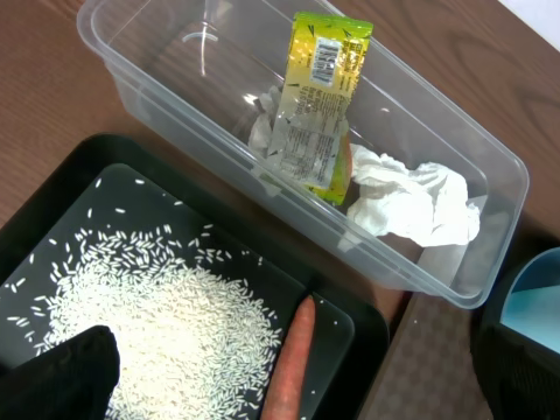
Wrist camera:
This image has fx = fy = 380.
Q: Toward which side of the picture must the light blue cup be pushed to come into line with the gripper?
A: left
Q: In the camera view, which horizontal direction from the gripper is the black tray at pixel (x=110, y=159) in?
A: left
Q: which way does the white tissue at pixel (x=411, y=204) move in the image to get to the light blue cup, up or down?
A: down
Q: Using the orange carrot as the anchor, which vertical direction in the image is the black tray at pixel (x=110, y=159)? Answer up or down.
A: up
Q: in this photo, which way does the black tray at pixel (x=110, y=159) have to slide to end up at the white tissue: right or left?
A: right
